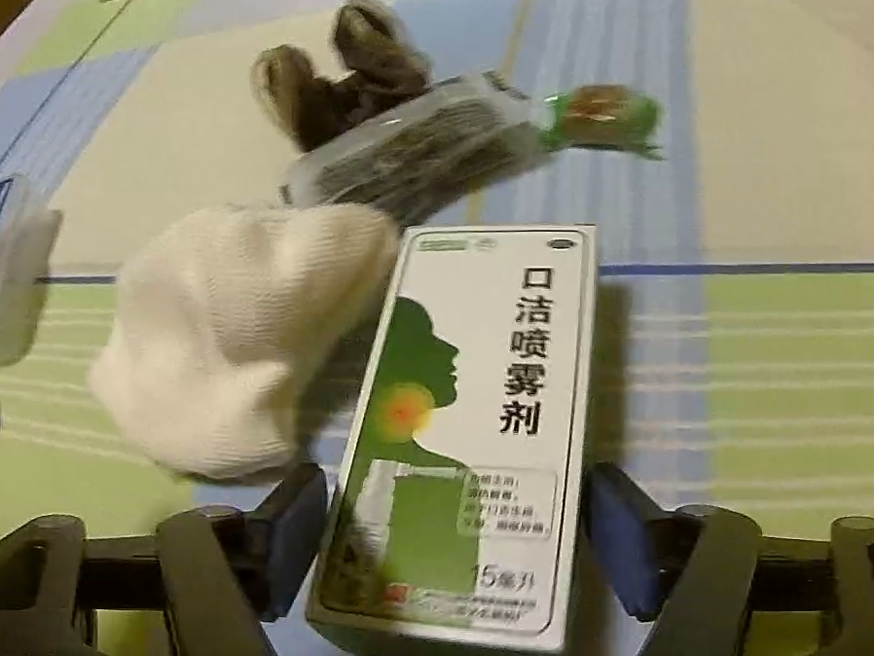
Measuring sideways from the white cloth located at column 238, row 304, which edge of the frame, left or right, could a ruler reach in the shortest distance?
left

Say the white cloth located at column 238, row 304 is blown rightward. Does it drift toward the middle or the edge of the image?
the middle

